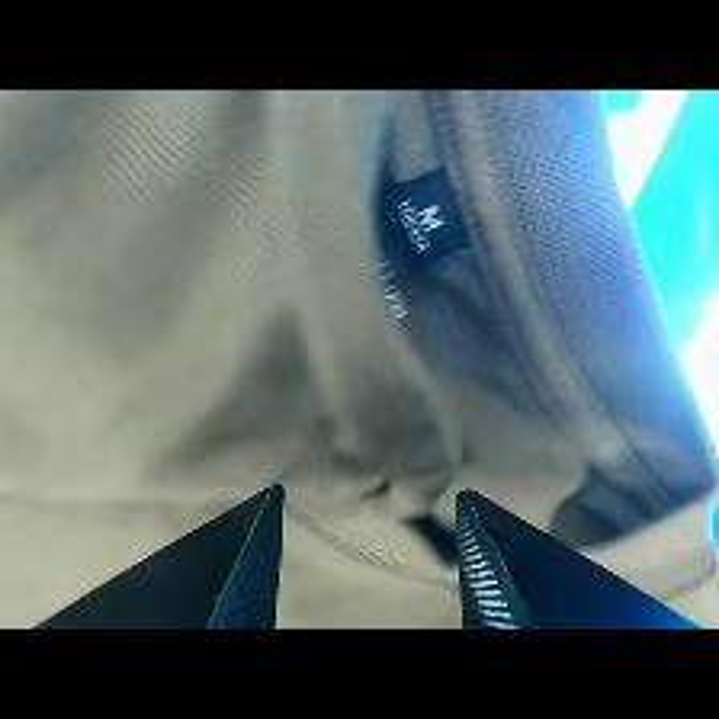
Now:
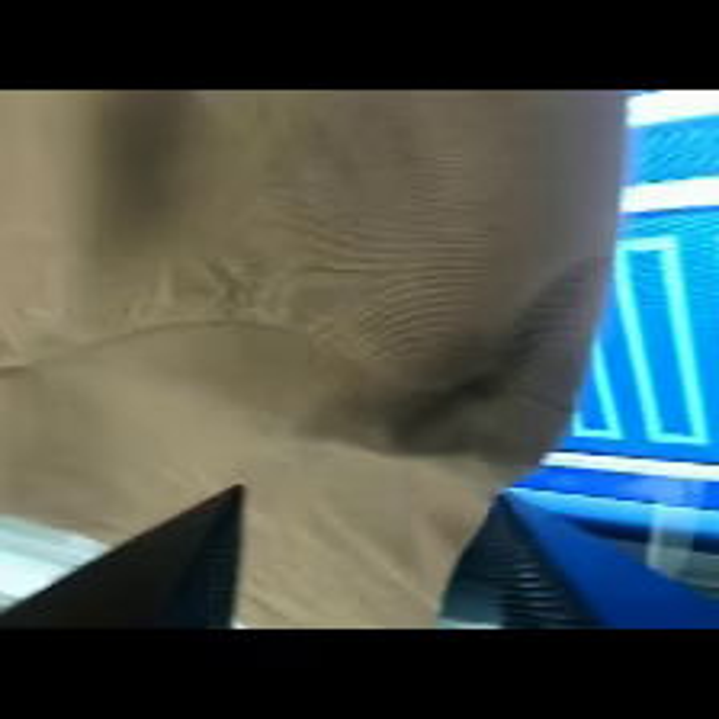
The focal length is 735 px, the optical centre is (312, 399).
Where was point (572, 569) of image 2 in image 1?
on the gripper
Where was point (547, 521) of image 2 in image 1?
on the gripper
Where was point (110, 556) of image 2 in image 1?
on the gripper
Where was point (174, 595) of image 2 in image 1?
on the gripper
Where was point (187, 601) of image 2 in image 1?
on the gripper
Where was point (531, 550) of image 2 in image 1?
on the gripper
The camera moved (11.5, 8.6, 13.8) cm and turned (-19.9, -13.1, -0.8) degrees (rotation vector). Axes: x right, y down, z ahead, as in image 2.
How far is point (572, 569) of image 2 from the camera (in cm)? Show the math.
Same point in image 1: it moves with the camera, so can't triangulate
Estimated depth ≈ 12.5 cm
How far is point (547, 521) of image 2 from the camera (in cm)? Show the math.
Same point in image 1: it moves with the camera, so can't triangulate
Estimated depth ≈ 14.4 cm
